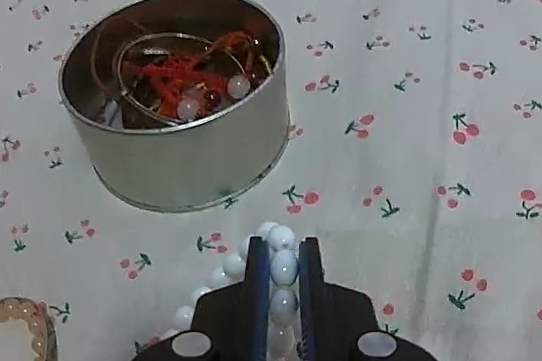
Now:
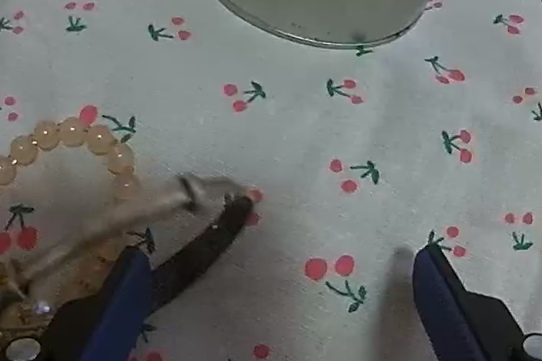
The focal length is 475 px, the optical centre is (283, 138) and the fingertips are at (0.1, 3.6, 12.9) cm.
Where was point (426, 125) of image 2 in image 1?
[280, 253]
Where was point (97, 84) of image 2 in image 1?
[38, 285]
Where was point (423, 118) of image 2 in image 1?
[276, 249]
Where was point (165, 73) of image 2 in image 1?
[80, 266]
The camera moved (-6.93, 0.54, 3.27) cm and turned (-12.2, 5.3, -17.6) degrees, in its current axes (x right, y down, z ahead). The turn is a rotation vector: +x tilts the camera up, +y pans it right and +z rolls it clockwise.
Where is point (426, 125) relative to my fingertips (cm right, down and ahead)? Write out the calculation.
In image 1: (280, 253)
Lens distortion: small
Corrected for the turn = (280, 253) rotated by (12.2, -5.3, 17.6) degrees = (218, 139)
Disparity in x = 218 − 426 = -208 px
Pixels from centre = 218 − 283 = -65 px
Depth = (focal length × move right − pixels from centre × move ahead) / disparity = (475 × (-6.93) − (-65) × 3.27) / (-208) = (-3291.75 − (-212.55)) / (-208) = -3079.2 / (-208) = 14.8 cm
Right of the camera = (x − centre x) × depth / focal length = (426 − 283) × 14.8 / 475 = 4.5 cm
Down from the camera = (y − centre y) × depth / focal length = (125 − 138) × 14.8 / 475 = -0.4 cm
Offset = (right, down, depth) − fingertips = (4.5, -0.4, 14.8) − (0.1, 3.6, 12.9) = (4.4, -4.0, 1.9) cm
Is that point where the fingertips would close? no
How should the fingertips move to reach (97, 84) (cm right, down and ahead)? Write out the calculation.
In image 1: (38, 285)
Lens distortion: too large to triangulate
Estimated depth ≈ 13.7 cm
Right of the camera ≈ -5.7 cm
Down from the camera ≈ -1.6 cm
Offset = (right, down, depth) − fingertips = (-5.7, -1.6, 13.7) − (0.1, 3.6, 12.9) = (-5.8, -5.2, 0.8) cm
Is that point where the fingertips would close? no
